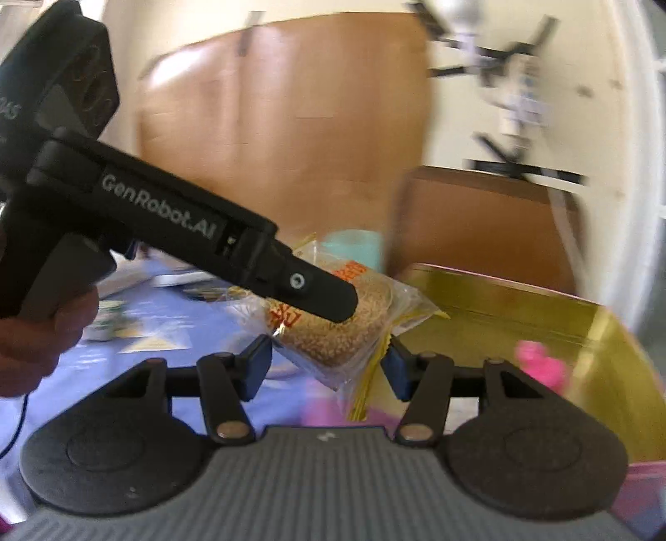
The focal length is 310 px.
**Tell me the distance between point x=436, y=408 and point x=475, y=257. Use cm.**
It comes to 49.1 cm.

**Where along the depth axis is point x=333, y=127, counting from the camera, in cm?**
Somewhere near 55.3 cm.

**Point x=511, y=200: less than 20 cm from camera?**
No

